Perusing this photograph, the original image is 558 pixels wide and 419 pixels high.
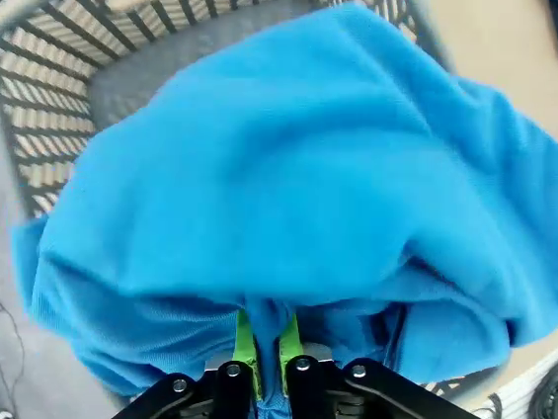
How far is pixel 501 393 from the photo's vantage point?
0.500 metres

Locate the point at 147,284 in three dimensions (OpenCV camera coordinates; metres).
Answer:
(-0.032, 0.018, 0.083)

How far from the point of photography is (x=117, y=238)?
8.3 cm

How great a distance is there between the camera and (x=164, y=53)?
249mm

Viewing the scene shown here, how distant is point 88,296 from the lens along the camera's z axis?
95 millimetres

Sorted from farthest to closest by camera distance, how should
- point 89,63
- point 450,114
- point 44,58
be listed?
point 89,63 → point 44,58 → point 450,114

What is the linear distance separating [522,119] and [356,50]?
77mm

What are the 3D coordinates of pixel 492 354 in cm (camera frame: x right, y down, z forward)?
(8.5, 5.6, 11.6)

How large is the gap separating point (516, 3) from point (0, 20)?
425 mm

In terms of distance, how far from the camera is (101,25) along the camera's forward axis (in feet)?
0.608

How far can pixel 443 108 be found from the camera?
0.377ft

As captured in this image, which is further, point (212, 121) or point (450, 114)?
point (450, 114)

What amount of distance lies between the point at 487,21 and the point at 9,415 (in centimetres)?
223.5

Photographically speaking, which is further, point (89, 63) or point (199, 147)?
point (89, 63)

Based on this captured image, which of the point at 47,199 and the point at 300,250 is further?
the point at 47,199

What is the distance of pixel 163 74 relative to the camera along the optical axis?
0.824ft

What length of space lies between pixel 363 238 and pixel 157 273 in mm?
51

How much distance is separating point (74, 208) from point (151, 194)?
0.073ft

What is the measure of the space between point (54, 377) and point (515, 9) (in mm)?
1793

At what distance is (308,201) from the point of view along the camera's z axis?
0.286ft

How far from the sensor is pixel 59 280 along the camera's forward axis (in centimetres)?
9.1

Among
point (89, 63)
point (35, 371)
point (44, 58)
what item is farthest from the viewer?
point (35, 371)

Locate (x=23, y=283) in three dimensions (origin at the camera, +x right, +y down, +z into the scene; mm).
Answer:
(-106, 30, 119)
